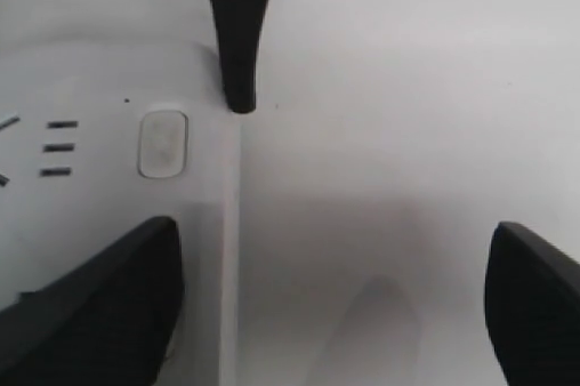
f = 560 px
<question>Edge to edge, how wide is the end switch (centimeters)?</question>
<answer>It measures about 1.1 cm.</answer>
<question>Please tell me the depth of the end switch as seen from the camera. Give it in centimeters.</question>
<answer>Somewhere near 12.9 cm.</answer>
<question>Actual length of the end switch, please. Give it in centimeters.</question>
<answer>Somewhere around 1.6 cm.</answer>
